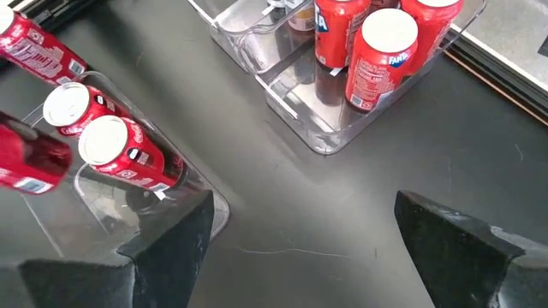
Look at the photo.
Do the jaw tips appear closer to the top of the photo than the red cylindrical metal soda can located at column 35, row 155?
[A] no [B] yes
[A] no
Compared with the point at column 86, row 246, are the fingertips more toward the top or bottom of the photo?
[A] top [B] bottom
[A] top
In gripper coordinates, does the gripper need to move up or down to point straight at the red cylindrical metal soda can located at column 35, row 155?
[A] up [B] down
[B] down
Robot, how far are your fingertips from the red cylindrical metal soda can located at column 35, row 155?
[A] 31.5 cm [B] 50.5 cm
[A] 31.5 cm
